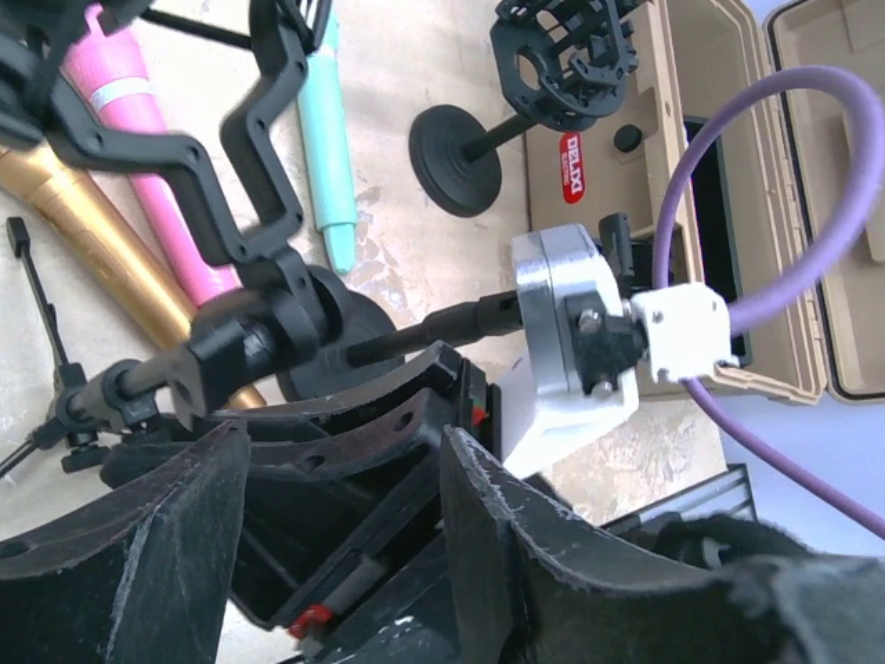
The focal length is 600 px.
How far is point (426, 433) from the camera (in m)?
0.163
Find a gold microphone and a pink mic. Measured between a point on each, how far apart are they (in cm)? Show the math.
Gold microphone: pixel (56, 187), depth: about 31.8 cm
Pink mic: pixel (105, 61), depth: about 34.7 cm
Gap in the image plane: about 8.3 cm
Depth gap = 34.7 - 31.8 = 2.9 cm
Straight-line distance = sqrt(gap in the image plane^2 + depth gap^2) = sqrt(8.3^2 + 2.9^2) = 8.8 cm
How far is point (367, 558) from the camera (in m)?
0.176
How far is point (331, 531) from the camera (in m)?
0.177
